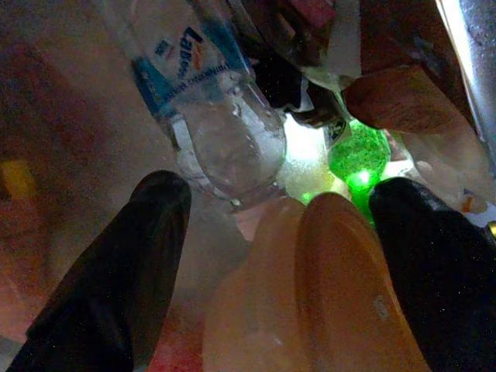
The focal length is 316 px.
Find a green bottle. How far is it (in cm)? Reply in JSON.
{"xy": [359, 151], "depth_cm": 35.6}
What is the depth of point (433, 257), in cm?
6.9
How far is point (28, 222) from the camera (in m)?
0.204
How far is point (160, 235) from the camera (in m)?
0.072
